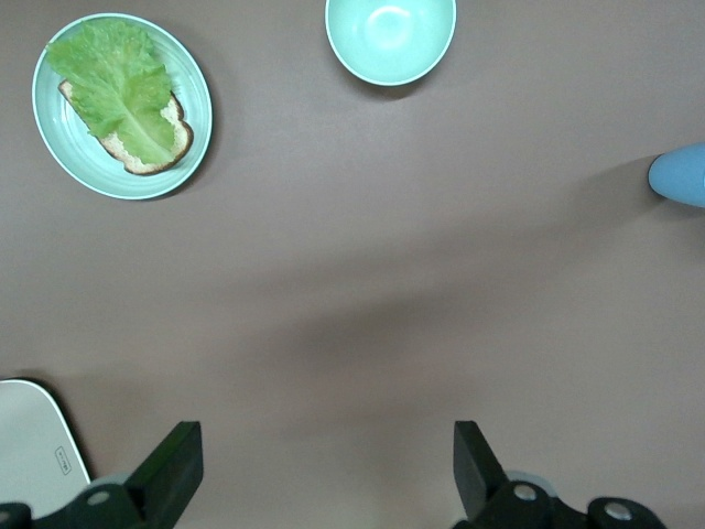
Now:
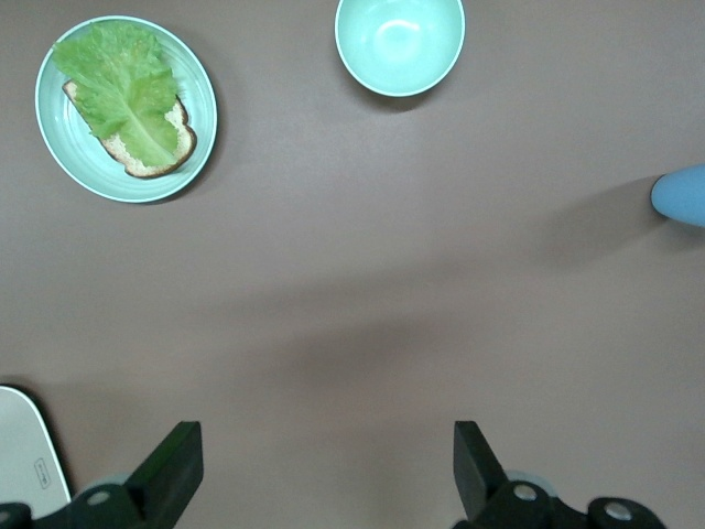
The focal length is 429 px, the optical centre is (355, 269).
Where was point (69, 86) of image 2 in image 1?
[65, 86]
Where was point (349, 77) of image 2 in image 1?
[341, 67]
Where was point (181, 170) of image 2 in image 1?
[179, 165]
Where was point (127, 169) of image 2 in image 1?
[126, 166]
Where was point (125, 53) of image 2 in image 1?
[117, 51]
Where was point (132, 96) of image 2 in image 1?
[127, 94]
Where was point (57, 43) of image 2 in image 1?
[50, 43]
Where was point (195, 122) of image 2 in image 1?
[191, 118]
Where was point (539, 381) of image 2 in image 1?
[538, 362]
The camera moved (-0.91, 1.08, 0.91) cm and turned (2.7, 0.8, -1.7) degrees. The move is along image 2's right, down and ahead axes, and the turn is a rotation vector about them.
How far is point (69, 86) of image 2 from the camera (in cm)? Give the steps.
Match in image 1: (65, 86)
Lens distortion: small
With the camera's turn undone = (65, 86) rotated by (-2.7, -0.8, 1.7) degrees = (67, 99)
Parallax in y = 99 - 86 = 13 px
Pixels from centre = 99 - 269 = -170 px
Depth = (focal length * move down - pixels from centre * move ahead) / parallax = (429 * 1.08 - (-170) * 0.91) / 13 = (463.32 - (-154.7)) / 13 = 618.02 / 13 = 47.5 cm
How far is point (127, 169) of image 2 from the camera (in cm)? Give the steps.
Match in image 1: (126, 166)
Lens distortion: small
With the camera's turn undone = (126, 166) rotated by (-2.7, -0.8, 1.7) degrees = (124, 180)
Parallax in y = 180 - 169 = 11 px
Pixels from centre = 180 - 269 = -89 px
Depth = (focal length * move down - pixels from centre * move ahead) / parallax = (429 * 1.08 - (-89) * 0.91) / 11 = (463.32 - (-80.99)) / 11 = 544.31 / 11 = 49.5 cm
